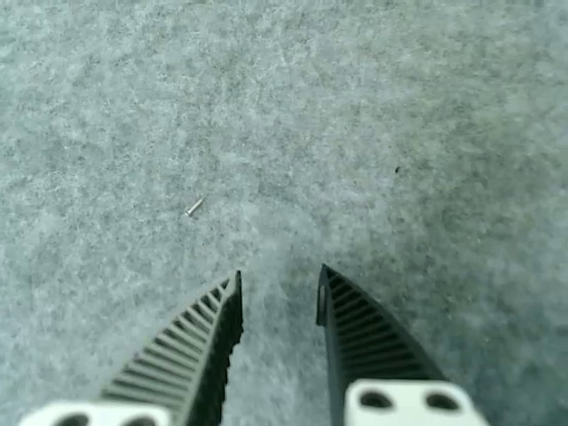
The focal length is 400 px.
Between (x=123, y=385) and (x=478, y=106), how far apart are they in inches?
5.96

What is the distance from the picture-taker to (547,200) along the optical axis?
0.143 metres

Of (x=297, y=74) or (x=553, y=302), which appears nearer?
(x=553, y=302)

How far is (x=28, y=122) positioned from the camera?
0.192 m

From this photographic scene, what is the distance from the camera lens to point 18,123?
0.193 metres

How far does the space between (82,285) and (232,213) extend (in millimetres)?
69

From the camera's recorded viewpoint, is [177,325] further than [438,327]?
No

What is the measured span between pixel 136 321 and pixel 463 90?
157 millimetres

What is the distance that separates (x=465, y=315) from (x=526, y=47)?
0.108 meters

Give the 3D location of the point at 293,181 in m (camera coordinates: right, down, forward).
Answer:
(0.004, -0.012, 0.161)

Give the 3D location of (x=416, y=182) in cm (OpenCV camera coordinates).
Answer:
(5.1, -1.1, 15.2)

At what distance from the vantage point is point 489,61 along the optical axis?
160 millimetres

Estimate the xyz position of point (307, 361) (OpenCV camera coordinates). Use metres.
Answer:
(0.009, 0.053, 0.143)

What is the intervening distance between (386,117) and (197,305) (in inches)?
4.16

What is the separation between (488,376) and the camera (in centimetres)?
13.2

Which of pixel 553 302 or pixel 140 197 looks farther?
pixel 140 197

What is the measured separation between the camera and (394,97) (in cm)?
16.3

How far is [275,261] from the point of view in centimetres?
15.4

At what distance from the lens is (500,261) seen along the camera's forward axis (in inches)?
5.52

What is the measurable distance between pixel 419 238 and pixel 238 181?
0.074 metres

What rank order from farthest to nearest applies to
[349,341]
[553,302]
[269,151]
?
[269,151] → [553,302] → [349,341]

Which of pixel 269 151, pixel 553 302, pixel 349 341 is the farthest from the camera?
pixel 269 151

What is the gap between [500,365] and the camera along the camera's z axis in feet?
0.433
